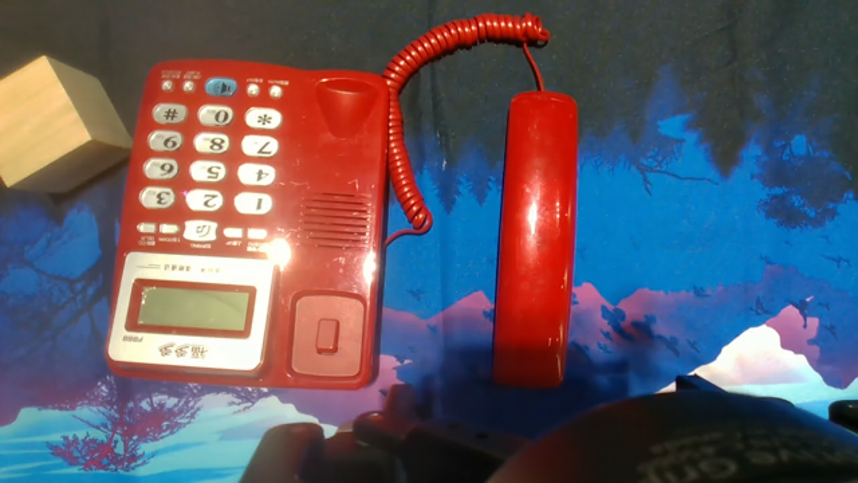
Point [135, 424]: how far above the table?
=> 0 millimeters
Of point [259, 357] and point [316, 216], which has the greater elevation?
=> point [259, 357]
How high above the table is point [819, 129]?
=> 0 millimeters
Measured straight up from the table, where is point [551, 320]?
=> 31 millimeters
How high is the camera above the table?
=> 426 millimeters
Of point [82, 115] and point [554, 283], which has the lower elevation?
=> point [554, 283]
